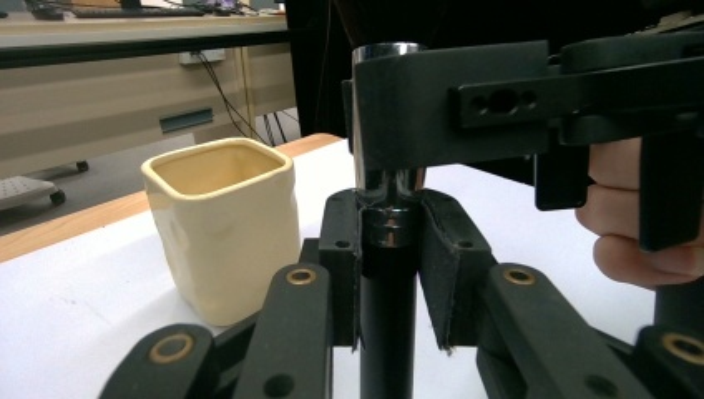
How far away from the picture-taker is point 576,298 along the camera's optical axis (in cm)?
28.6

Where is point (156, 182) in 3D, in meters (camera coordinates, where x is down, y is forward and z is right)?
(-0.011, 0.215, -0.117)

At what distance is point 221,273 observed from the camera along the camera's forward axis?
22.7 cm

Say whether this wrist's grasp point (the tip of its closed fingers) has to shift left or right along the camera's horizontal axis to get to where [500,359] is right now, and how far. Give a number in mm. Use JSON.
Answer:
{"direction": "right", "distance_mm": 18}

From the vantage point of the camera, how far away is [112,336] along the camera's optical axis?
249 mm

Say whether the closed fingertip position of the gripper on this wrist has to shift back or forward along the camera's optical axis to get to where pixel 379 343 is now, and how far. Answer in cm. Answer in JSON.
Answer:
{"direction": "back", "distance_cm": 2.0}

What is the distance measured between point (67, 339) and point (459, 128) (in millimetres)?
303

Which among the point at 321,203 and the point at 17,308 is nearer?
the point at 17,308

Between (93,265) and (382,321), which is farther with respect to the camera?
(93,265)

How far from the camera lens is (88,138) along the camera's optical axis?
1213mm

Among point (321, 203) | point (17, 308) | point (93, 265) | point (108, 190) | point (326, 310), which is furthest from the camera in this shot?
point (108, 190)

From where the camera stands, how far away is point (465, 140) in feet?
0.21

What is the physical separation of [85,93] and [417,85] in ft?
4.71

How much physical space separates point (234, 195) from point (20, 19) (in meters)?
1.40

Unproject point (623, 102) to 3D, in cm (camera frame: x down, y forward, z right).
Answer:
(-1.8, 6.7, 5.1)

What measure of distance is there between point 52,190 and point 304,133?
3.569ft

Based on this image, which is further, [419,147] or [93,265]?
[93,265]

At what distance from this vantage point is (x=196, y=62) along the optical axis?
133.9 cm

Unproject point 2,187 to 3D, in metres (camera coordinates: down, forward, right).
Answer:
(-0.052, 1.435, -1.402)

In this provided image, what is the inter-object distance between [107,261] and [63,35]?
1026 millimetres

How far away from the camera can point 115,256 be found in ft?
1.07

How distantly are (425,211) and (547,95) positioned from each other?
3.5 centimetres

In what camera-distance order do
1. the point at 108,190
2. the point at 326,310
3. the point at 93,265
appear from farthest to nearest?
the point at 108,190 → the point at 93,265 → the point at 326,310

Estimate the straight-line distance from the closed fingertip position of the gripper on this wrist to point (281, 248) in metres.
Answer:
0.15

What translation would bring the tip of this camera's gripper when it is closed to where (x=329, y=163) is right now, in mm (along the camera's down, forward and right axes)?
(-58, 396, -42)

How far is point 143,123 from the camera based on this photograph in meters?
1.31

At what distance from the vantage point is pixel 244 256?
23.2 cm
